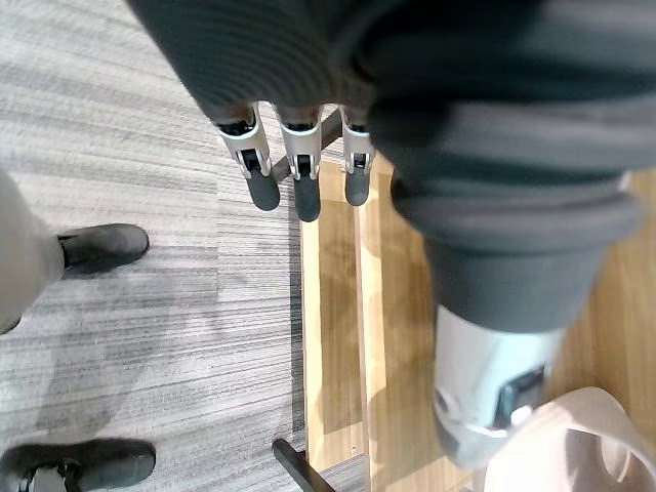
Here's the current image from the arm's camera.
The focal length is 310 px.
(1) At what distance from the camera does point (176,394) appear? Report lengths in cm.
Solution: About 49.2 centimeters
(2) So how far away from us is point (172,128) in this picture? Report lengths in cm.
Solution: About 51.7 centimeters
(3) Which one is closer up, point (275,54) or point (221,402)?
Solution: Point (275,54)
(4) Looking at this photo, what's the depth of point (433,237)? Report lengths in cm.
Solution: About 5.9 centimeters
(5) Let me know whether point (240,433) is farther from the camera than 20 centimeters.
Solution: Yep
